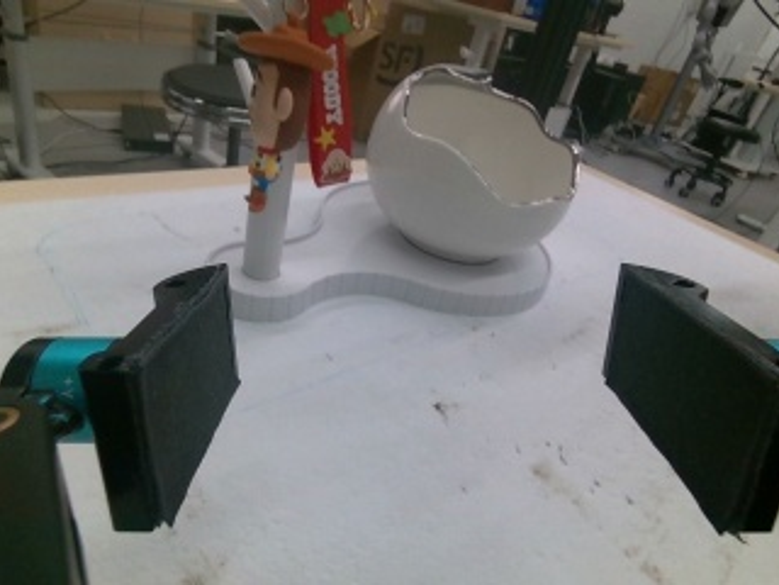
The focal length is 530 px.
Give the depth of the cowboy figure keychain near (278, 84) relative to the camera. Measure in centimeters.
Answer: 19.7 centimeters
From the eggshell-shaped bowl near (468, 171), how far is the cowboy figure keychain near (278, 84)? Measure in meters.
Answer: 0.124 meters
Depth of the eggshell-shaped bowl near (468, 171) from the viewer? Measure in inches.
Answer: 11.2 inches
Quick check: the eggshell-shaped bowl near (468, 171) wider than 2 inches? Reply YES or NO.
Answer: YES
